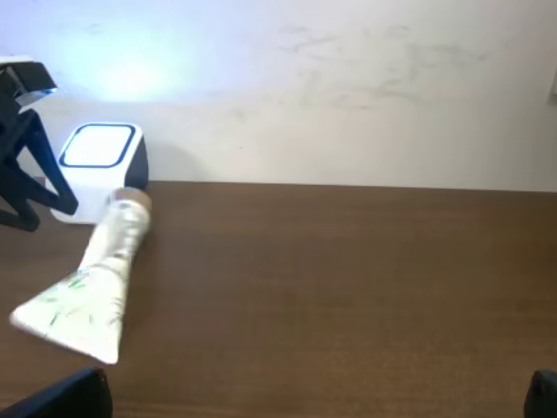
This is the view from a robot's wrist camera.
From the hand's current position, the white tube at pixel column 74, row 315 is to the left.
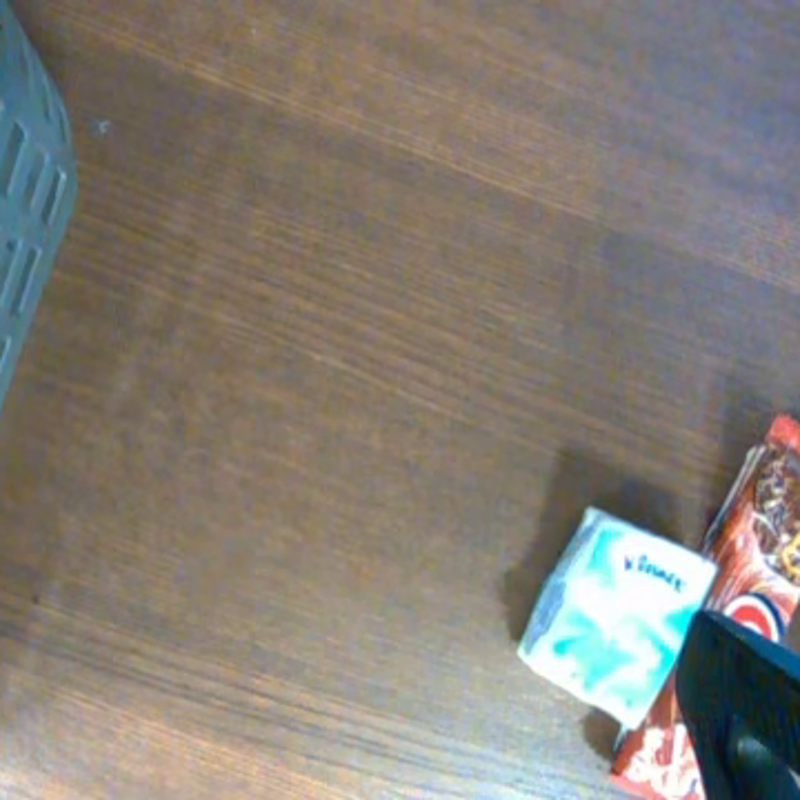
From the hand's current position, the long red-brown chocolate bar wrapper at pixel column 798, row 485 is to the right.
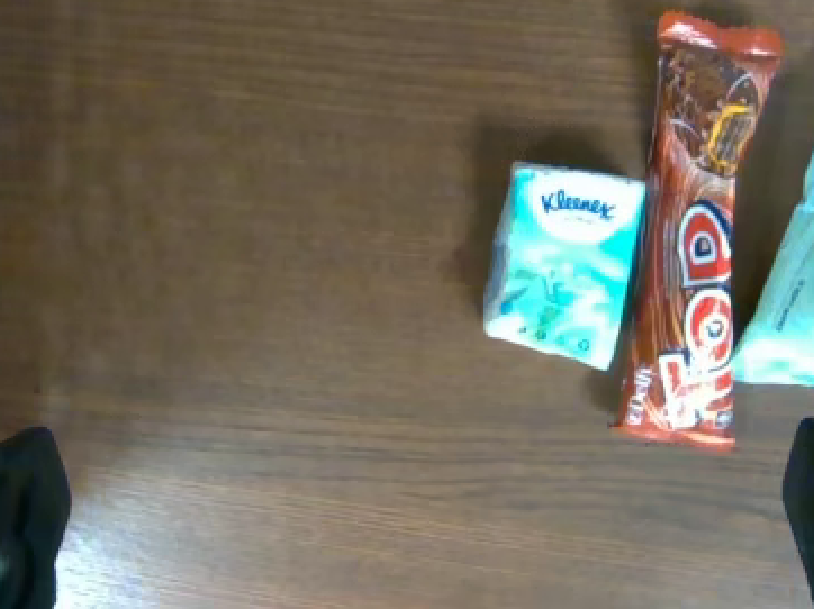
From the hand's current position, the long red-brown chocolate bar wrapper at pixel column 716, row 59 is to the right.
